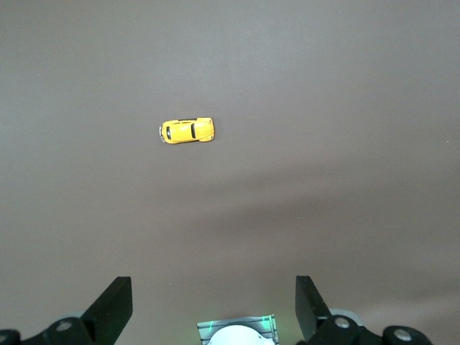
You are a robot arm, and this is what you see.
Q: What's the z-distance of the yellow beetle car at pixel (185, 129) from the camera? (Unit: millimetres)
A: 542 millimetres
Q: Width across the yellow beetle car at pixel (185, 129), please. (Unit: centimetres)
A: 4.4 centimetres
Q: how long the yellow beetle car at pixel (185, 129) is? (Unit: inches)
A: 4.2 inches
